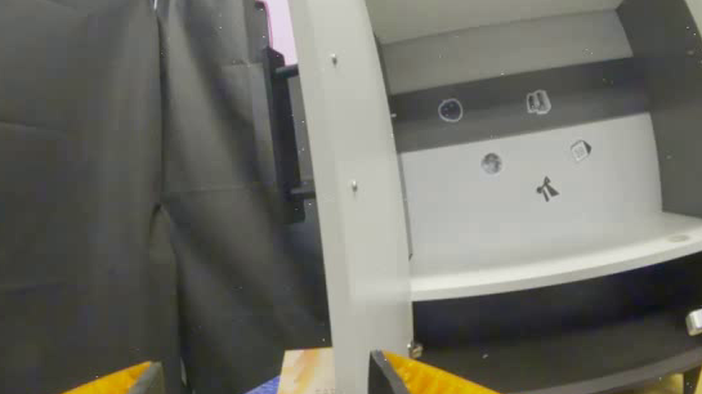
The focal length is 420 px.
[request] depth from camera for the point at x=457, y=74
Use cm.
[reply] 71.2 cm
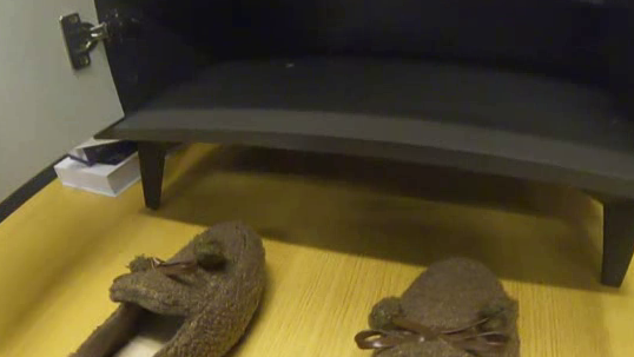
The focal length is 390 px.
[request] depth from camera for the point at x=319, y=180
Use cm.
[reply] 41.2 cm
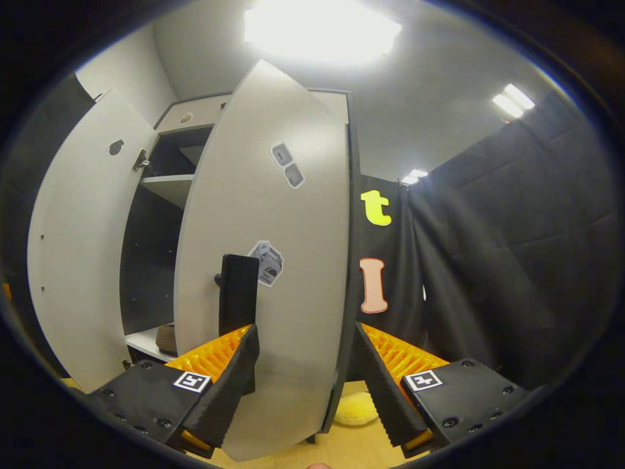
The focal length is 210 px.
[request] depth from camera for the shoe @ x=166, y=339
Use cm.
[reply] 30.5 cm
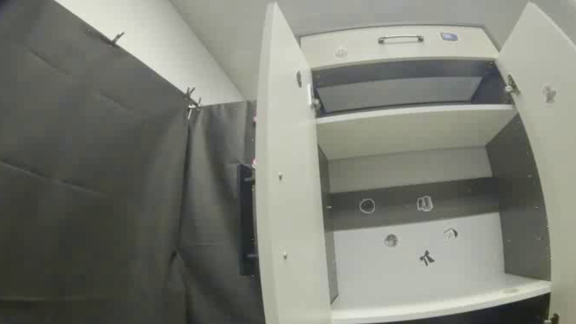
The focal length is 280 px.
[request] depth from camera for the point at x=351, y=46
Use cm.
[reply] 65.2 cm
